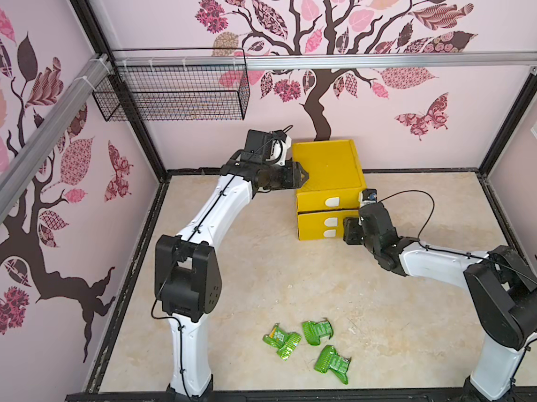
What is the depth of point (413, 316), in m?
0.90
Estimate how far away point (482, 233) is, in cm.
106.6
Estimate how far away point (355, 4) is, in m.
0.86
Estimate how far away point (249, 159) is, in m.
0.74
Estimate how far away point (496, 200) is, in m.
1.21
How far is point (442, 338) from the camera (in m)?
0.86
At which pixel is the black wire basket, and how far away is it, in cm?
(139, 85), 106.7 cm
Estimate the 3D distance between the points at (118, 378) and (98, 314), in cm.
18.9
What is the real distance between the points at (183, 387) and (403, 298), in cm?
58.3
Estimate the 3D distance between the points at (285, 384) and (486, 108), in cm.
101.9
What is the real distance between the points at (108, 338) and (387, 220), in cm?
80.1
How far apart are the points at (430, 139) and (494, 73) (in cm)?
27.2
